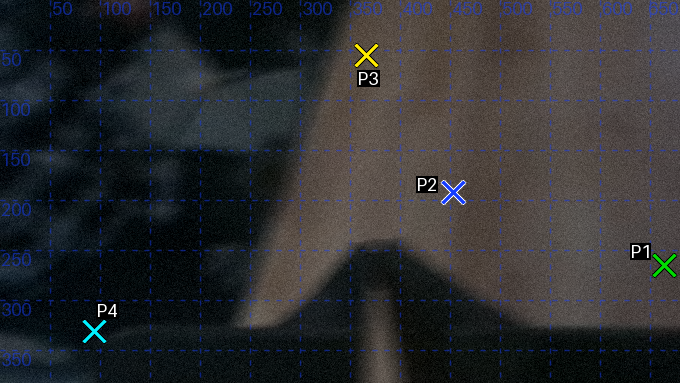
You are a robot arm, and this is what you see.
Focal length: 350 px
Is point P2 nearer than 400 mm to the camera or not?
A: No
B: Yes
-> B: Yes
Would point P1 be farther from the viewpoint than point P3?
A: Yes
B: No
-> B: No
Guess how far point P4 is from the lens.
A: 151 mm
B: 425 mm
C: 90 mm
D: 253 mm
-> B: 425 mm
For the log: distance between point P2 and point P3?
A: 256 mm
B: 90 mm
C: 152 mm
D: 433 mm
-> A: 256 mm
